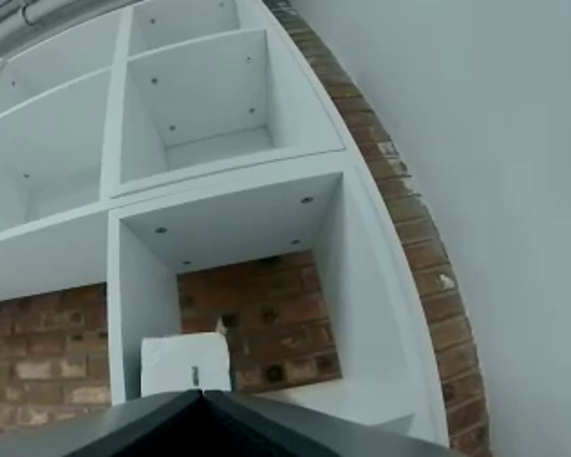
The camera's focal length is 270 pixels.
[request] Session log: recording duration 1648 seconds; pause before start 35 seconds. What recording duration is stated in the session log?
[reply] 1648 seconds.
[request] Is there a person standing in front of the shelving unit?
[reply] No, there is no person visible in front of the shelving unit.
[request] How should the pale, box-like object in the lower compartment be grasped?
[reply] Gently, by its opposite sides.
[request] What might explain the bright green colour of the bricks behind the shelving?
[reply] The bricks are reddish-brown, not green.
[request] I'd like the distance from the camera to pixel 409,286. (in cm)
[reply] about 25.4 centimeters
[request] Is the point at 183,365 less than 30 centimeters out from the lens? Return a boolean.
[reply] true
